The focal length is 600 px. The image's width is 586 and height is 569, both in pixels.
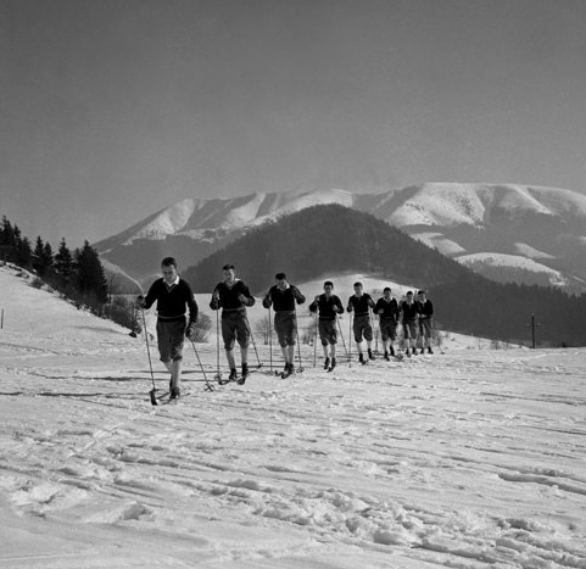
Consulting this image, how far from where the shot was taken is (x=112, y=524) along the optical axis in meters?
4.19

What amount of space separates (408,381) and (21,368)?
453 inches

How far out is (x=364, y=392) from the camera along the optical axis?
11730mm

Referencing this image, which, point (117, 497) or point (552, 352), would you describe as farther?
point (552, 352)

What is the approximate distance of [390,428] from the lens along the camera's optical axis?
7775 mm

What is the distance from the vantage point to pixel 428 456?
6.21m

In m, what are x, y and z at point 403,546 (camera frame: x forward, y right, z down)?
(3.86, 0.70, 1.66)

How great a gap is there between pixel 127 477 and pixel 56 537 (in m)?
1.55

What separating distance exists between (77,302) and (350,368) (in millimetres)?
43392

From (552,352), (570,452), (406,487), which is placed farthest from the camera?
(552,352)

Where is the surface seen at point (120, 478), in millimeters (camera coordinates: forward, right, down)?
(5368, -1532, 1717)

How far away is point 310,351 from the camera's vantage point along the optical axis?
86.5 ft

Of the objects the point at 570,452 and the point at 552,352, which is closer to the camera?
the point at 570,452

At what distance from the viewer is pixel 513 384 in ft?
43.4

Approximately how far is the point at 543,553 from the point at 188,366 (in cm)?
1588

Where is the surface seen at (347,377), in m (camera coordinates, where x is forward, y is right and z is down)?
(15.16, 1.37, 2.33)

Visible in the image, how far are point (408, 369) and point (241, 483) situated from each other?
12545mm

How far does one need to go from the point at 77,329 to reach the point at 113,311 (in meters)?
22.7

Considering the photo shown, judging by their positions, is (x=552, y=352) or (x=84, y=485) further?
(x=552, y=352)

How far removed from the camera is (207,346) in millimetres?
31288

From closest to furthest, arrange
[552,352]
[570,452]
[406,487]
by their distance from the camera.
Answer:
[406,487]
[570,452]
[552,352]

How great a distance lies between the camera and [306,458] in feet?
19.9

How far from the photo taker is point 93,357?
22.6 m
